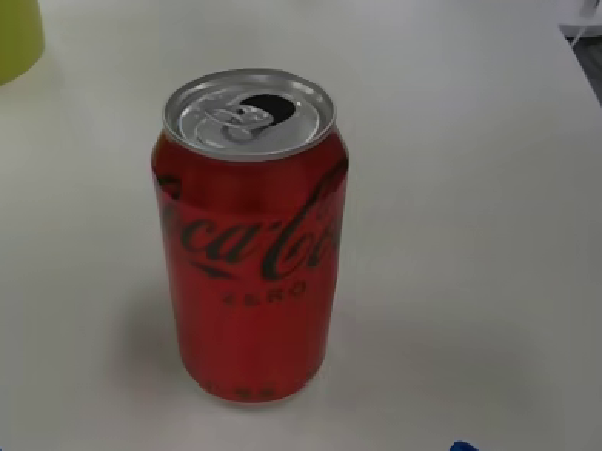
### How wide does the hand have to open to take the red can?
6.0 centimetres

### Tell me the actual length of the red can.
12.7 centimetres

